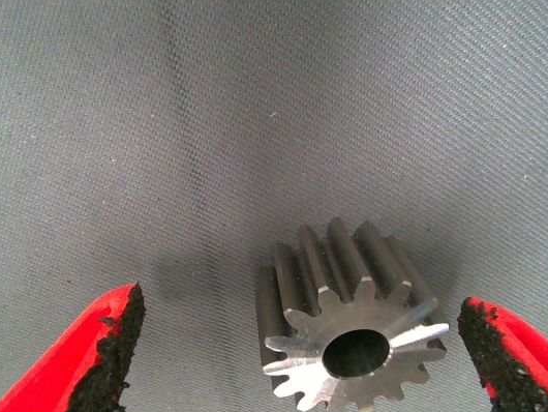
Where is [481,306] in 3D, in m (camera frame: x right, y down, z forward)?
(0.045, 0.022, 0.089)

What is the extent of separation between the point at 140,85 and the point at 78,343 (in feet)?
0.168

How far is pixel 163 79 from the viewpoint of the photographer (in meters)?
0.082

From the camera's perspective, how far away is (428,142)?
0.311 ft

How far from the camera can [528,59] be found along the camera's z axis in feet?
0.290

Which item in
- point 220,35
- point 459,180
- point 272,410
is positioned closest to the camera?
point 220,35

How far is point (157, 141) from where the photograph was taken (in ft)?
0.287

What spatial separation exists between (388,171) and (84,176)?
0.070 metres

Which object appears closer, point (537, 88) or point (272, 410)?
point (537, 88)

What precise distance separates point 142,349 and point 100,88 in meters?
0.073

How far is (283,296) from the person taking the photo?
0.272 feet

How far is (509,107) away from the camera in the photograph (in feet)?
0.305

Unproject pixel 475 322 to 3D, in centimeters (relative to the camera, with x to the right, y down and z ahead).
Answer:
(4.4, 2.6, 8.9)

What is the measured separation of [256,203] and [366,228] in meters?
0.028

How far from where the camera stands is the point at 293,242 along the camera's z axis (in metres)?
0.103

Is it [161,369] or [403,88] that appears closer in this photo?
[403,88]

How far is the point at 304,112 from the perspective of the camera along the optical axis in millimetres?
88
